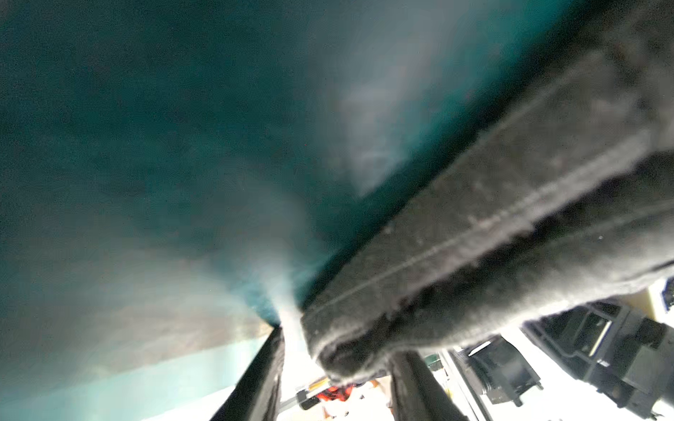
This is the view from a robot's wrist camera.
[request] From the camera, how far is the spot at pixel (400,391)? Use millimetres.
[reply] roughly 82 mm
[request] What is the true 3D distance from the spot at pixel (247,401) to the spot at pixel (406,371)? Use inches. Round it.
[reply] roughly 2 in
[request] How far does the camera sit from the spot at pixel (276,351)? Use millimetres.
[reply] roughly 82 mm
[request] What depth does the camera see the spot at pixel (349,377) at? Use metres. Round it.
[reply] roughly 0.08 m
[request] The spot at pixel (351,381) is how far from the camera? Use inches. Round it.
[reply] roughly 3 in
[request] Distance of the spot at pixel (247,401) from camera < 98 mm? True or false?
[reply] true
